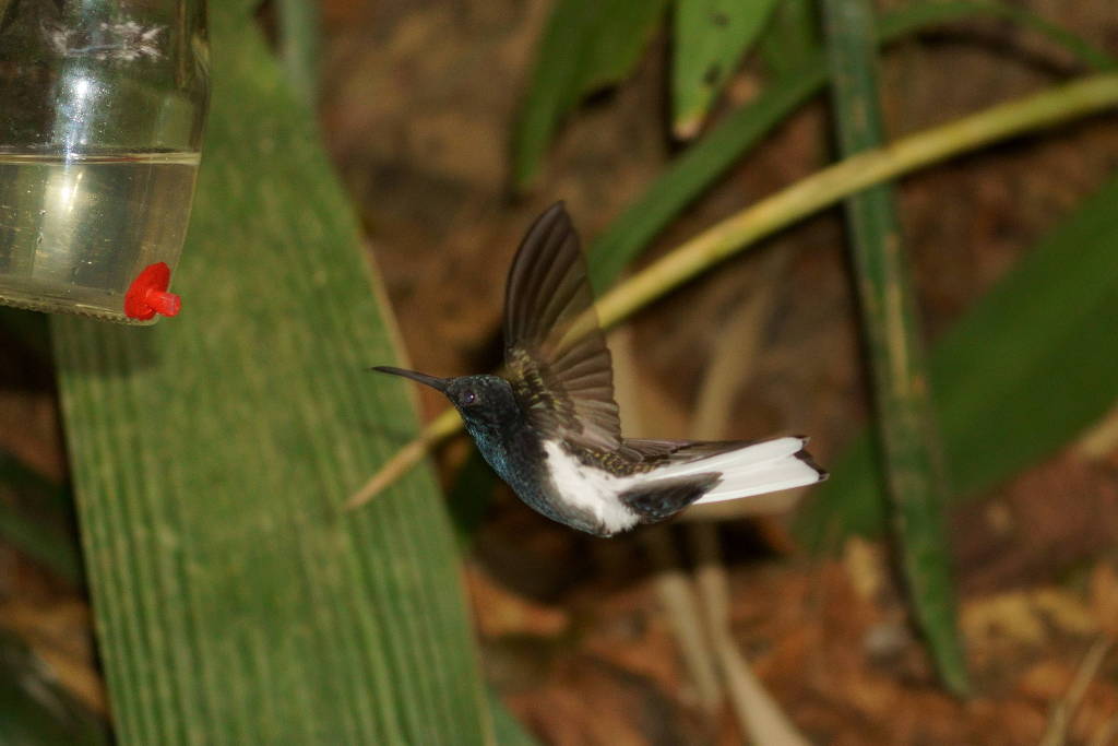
**Out of pixel (310,448) and the hummingbird located at (581,411), which is closer in?**
Should be the hummingbird located at (581,411).

**I need to know: is pixel (82,79) over 0.18 m from the camera? (yes/no)**
yes

**How far into the scene is pixel (87,199), counting from the camera?**
Roughly 0.429 m from the viewpoint.

**how far is it pixel (127,419) to the hummingbird located at (581,411)**
0.194 m

